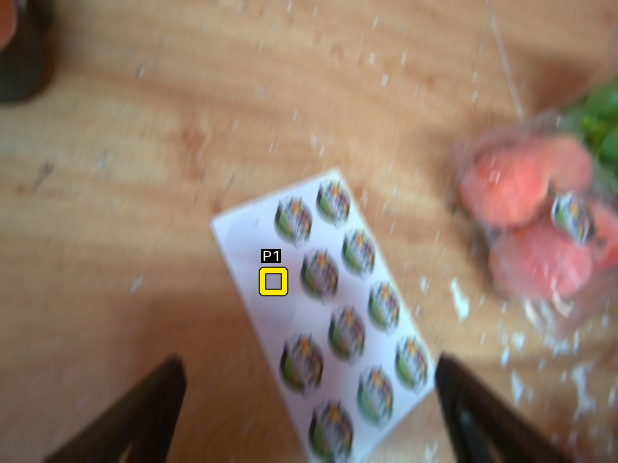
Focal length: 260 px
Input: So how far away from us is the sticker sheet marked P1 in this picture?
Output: The camera is 12.5 cm from the sticker sheet marked P1.
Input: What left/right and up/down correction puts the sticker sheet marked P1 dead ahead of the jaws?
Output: I'd say 1.7 cm left and 0.9 cm up.
